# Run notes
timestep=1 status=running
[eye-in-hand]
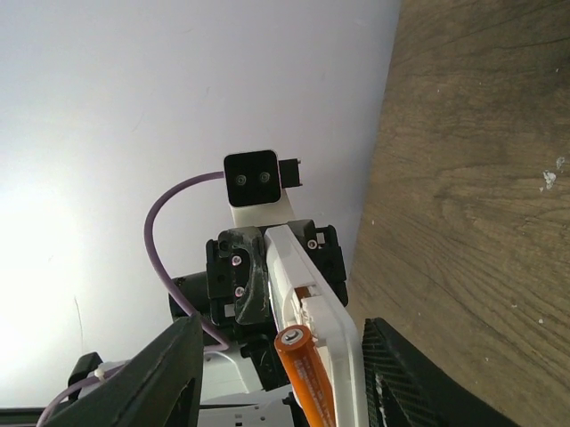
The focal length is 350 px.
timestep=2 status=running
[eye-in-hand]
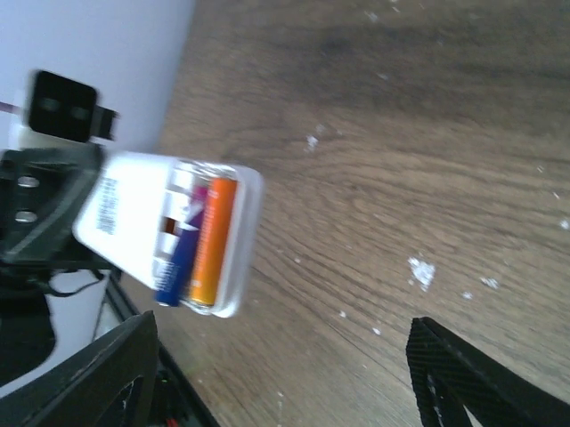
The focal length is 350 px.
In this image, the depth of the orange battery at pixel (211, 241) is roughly 4.5 inches.
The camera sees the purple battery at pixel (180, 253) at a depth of 4.7 inches.
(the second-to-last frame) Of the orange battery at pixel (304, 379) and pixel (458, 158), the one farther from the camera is pixel (458, 158).
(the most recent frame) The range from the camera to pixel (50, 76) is 8.8 inches.
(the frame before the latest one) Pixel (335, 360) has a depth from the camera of 3.3 inches.
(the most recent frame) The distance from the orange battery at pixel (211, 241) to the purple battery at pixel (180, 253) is 0.5 inches.
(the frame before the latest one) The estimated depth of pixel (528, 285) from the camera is 11.5 inches.
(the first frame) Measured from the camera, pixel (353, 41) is 24.5 inches away.
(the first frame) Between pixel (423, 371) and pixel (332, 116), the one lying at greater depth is pixel (332, 116).
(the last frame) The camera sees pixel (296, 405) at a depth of 12.4 inches.
